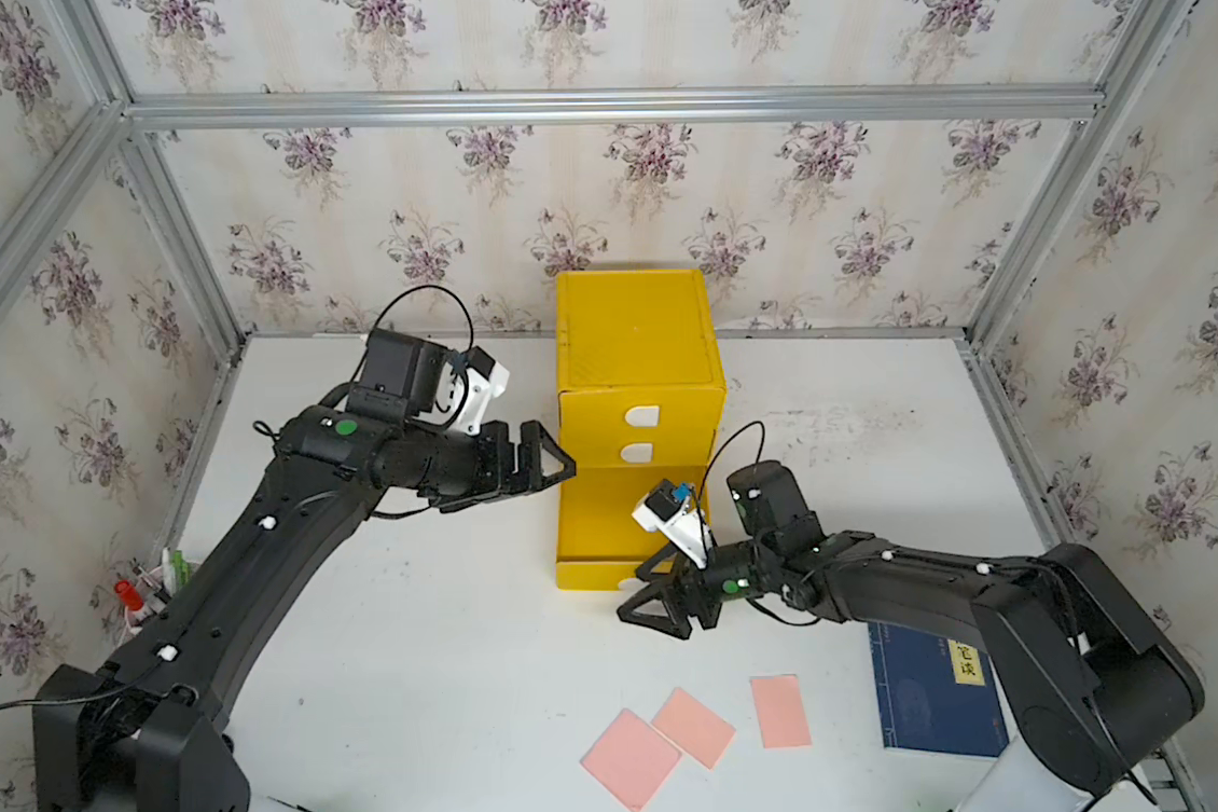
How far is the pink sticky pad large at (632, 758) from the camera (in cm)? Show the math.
Real span ≈ 8.2 cm
Opposite edges: (602, 731), (662, 785)
Apparent span = √((662 − 602)² + (785 − 731)²) = 81 px
Focal length ≈ 790 px
Distance = focal length × real span / apparent span = 790 × 8.2 / 81 = 80.0 cm
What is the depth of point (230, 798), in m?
0.46
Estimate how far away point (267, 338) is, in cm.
123.8
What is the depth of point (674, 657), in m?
0.92
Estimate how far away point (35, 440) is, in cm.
83.4
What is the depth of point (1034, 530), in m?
1.03
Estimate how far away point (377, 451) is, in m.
0.57
